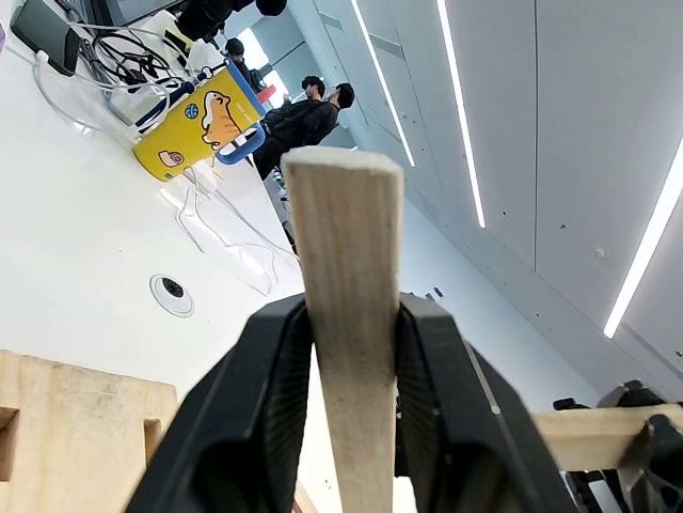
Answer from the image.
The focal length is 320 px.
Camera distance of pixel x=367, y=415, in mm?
99 millimetres.
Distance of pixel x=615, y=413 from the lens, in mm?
128 millimetres.
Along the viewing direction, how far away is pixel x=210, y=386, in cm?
6.1 centimetres.
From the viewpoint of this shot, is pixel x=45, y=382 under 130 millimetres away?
No.
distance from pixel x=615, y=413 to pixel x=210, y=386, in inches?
6.0 inches.
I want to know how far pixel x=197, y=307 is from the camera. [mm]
401 millimetres.
